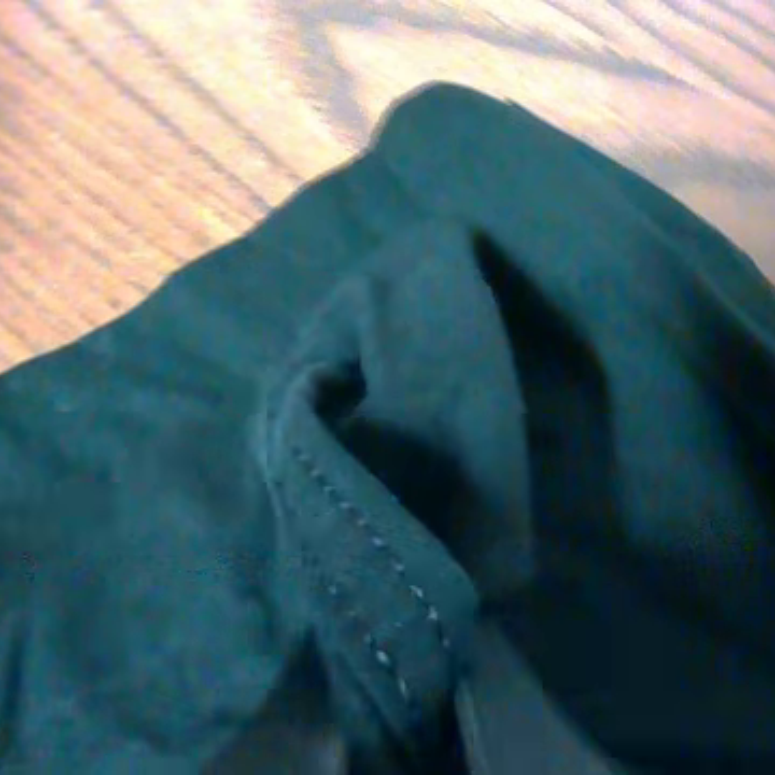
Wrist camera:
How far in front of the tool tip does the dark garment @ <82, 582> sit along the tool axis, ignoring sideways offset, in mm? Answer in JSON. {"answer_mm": 38}
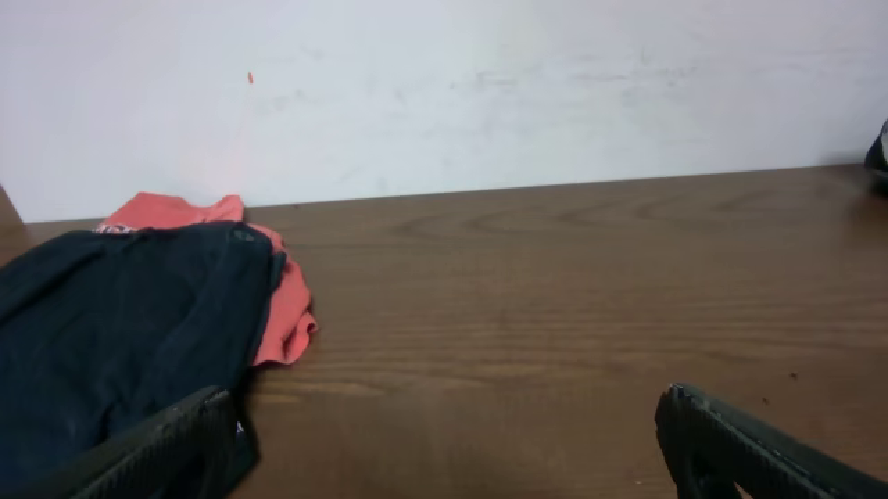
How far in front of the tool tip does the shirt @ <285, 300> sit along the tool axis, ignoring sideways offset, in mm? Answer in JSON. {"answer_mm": 258}
